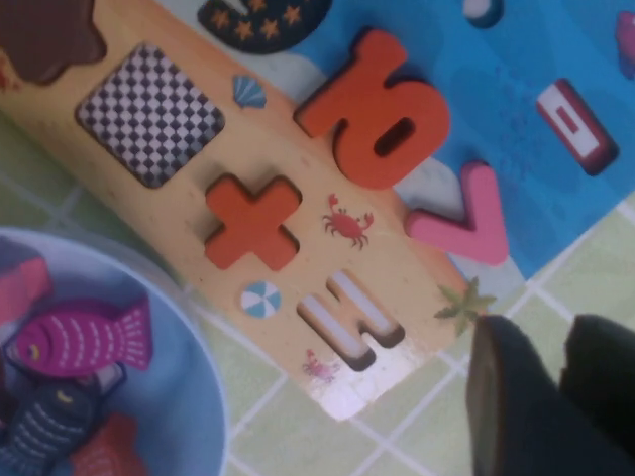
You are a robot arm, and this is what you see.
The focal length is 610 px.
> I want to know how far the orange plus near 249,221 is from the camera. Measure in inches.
7.6 in.
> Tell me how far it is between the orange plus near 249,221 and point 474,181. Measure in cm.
7.4 cm.
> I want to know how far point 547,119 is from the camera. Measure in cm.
20.1 cm.
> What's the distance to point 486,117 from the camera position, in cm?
19.9 cm.
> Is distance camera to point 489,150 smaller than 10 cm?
No.
